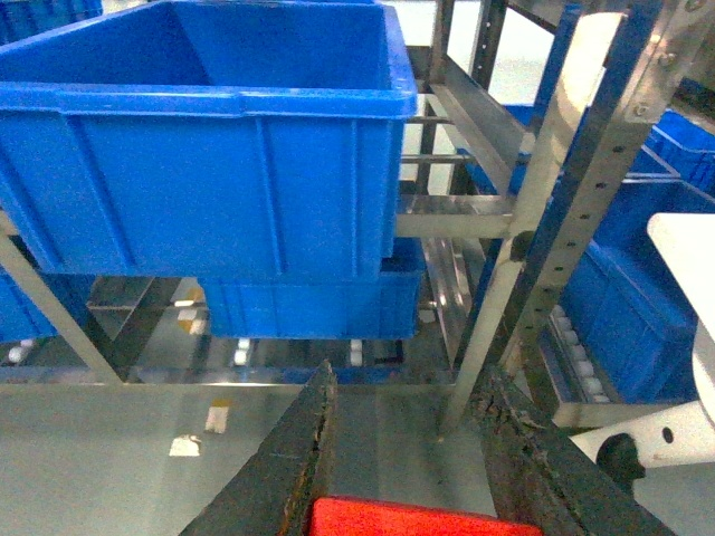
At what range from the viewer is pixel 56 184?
346 mm

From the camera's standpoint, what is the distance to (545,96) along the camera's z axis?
1.633ft

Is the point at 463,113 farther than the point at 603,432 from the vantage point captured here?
Yes

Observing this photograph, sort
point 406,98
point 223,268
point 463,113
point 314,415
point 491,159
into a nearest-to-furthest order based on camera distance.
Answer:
point 314,415, point 406,98, point 223,268, point 491,159, point 463,113

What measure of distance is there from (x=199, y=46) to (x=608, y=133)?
0.61 metres

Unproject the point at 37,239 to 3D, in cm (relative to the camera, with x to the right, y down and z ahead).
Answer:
(-28.0, -3.2, 37.7)

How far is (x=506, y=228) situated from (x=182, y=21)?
58.1cm

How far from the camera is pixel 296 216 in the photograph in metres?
0.36

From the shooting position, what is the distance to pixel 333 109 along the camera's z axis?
29.8cm

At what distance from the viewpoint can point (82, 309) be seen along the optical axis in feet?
2.45

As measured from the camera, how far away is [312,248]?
0.38 m

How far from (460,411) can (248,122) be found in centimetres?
78.7

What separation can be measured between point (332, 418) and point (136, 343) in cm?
96.3

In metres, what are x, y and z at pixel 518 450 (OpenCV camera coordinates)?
(0.026, 0.030, 0.076)

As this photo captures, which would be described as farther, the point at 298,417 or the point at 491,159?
the point at 491,159

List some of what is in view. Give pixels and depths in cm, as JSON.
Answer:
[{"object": "big crate", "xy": [213, 168], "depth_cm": 33.3}, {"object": "magnetic block", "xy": [402, 518], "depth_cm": 6.6}]

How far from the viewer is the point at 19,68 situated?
39.4 cm

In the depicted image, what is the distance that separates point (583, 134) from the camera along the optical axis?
0.51 metres
